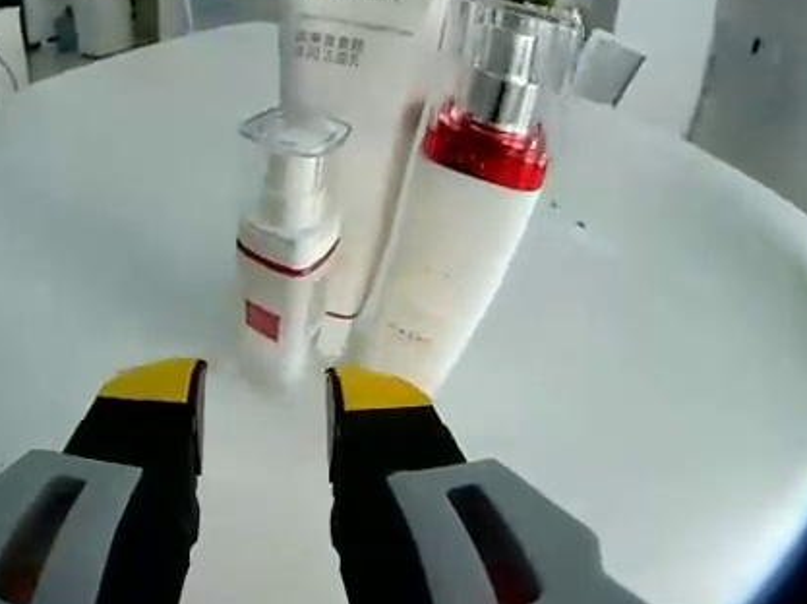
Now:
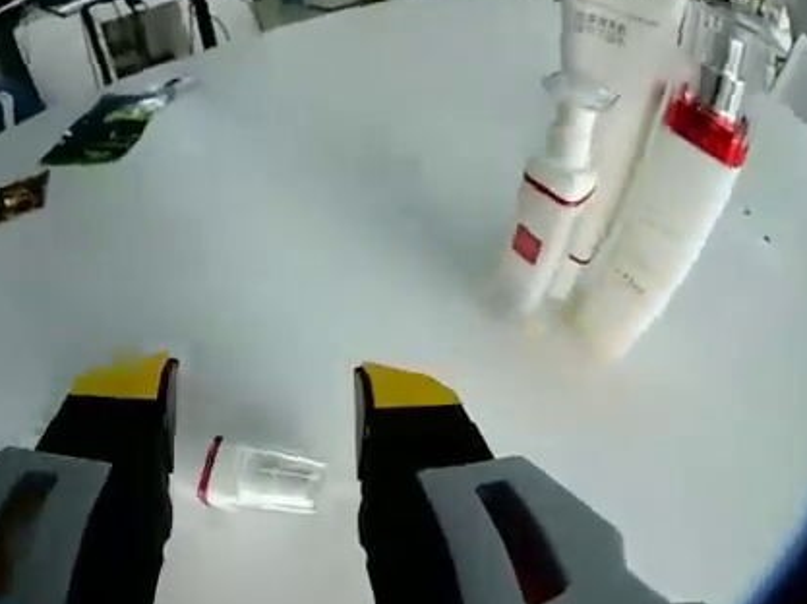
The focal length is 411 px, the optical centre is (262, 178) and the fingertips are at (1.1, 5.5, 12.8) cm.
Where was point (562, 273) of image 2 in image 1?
[324, 334]
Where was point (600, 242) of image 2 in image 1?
[367, 293]
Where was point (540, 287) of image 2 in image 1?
[298, 356]
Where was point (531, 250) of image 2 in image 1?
[268, 326]
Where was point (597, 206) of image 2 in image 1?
[349, 257]
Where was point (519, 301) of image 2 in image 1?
[276, 372]
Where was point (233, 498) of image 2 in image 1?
out of view
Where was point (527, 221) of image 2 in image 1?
[255, 296]
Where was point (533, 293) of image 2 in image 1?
[290, 363]
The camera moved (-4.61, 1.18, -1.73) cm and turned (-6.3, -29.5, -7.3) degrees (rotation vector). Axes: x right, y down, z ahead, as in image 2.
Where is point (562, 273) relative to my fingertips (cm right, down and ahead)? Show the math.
Match in image 1: (324, 334)
Lens distortion: too large to triangulate
Estimated depth ≈ 16.2 cm
Right of the camera ≈ 15.1 cm
Down from the camera ≈ 4.8 cm
From the fingertips = (right, down, depth) - fingertips = (15.1, 4.8, 16.2) - (1.1, 5.5, 12.8) = (14.0, -0.7, 3.4) cm
Would the fingertips close on that exact spot? no
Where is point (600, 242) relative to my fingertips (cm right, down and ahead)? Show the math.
Match in image 1: (367, 293)
Lens distortion: too large to triangulate
Estimated depth ≈ 13.8 cm
Right of the camera ≈ 15.4 cm
Down from the camera ≈ 2.9 cm
From the fingertips = (right, down, depth) - fingertips = (15.4, 2.9, 13.8) - (1.1, 5.5, 12.8) = (14.3, -2.6, 1.0) cm
Would the fingertips close on that exact spot? no
